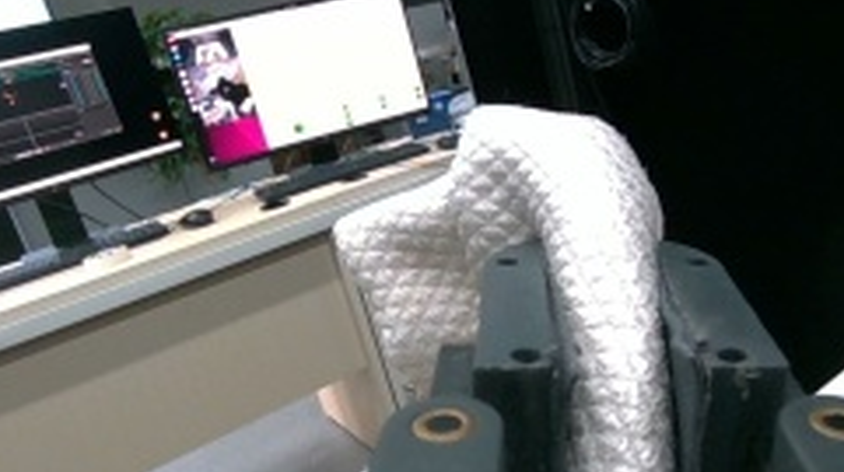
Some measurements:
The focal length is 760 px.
Please report the distance between the lens and the monitor at (x=295, y=71). Measure in centimeters. Return JSON.

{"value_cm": 194}

check: width of the monitor at (x=295, y=71) < 16 centimeters? Return JSON.

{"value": false}

From the image, estimate how long the monitor at (x=295, y=71) really is. Measure in centimeters. Return JSON.

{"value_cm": 57}

